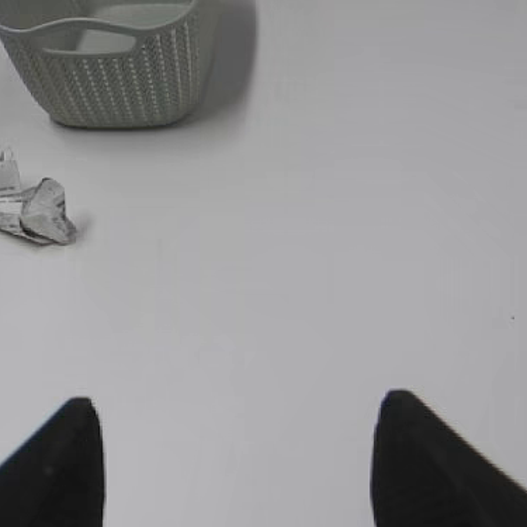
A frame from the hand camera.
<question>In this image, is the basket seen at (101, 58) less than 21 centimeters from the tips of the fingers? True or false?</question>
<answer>False</answer>
